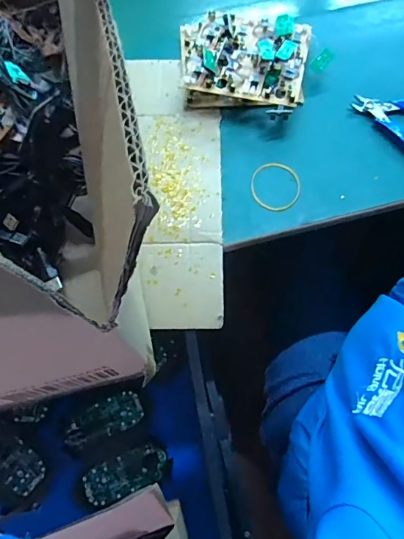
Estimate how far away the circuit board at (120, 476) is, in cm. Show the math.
Opposite edges: (83, 494), (167, 454)
Actual size ~ 11.2 cm
Size in pixels = sqrt((167 - 83)**2 + (494 - 454)**2) = 93 px
Focal length ~ 440 px
Distance = focal length * actual size / size in pixels = 440 * 11.2 / 93 = 53.0 cm
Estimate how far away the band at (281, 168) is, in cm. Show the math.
Opposite edges: (249, 187), (302, 187)
Actual size ~ 5.7 cm
Size in pixels = 302 - 249 = 53 px
Distance = focal length * actual size / size in pixels = 440 * 5.7 / 53 = 47.3 cm
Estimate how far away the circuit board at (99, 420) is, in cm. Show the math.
Opposite edges: (63, 436), (141, 403)
Actual size ~ 10.4 cm
Size in pixels = sqrt((141 - 63)**2 + (436 - 403)**2) = 85 px
Distance = focal length * actual size / size in pixels = 440 * 10.4 / 85 = 53.8 cm
